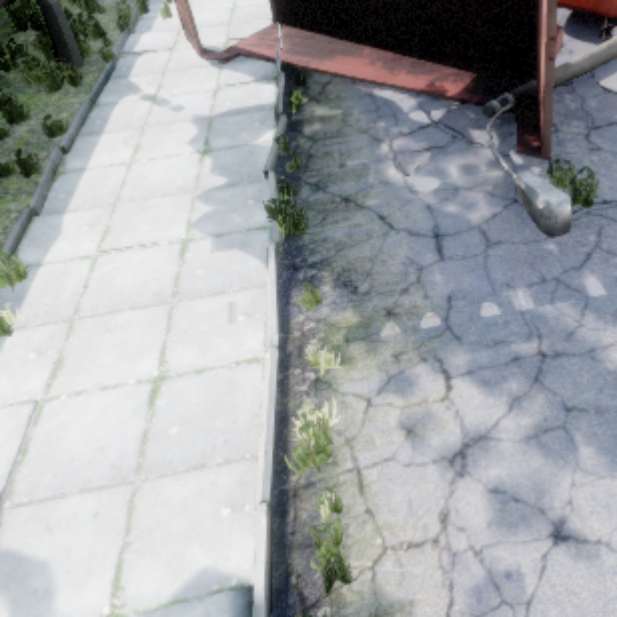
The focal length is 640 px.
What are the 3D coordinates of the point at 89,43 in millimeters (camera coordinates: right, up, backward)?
(-4338, 5371, -13133)

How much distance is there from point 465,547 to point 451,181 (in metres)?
4.46

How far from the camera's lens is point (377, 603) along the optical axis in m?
4.73

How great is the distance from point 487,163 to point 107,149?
5.57 meters

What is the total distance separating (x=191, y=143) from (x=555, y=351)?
6.19 m

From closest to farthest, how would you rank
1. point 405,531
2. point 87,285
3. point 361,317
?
1. point 405,531
2. point 361,317
3. point 87,285

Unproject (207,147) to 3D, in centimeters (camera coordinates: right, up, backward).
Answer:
(-142, 236, -942)

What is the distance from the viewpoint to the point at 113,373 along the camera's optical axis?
6.70 m

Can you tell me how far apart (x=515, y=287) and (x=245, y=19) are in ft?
31.0

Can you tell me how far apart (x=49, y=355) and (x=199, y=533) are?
105 inches

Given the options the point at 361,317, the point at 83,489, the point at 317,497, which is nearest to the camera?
the point at 317,497

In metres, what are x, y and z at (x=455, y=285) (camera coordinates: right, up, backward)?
(1.53, 0.24, -6.55)

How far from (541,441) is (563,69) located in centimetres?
619

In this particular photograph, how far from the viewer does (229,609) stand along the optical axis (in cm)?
491

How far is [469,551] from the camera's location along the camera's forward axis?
4788 millimetres

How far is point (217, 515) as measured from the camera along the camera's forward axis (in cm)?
545

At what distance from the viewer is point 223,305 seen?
7.04 metres

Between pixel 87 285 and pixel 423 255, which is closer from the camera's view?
pixel 423 255

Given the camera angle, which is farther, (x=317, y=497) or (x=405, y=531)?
(x=317, y=497)

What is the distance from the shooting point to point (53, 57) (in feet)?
41.5

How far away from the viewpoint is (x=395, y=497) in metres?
5.19

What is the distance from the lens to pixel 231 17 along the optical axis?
13138 mm
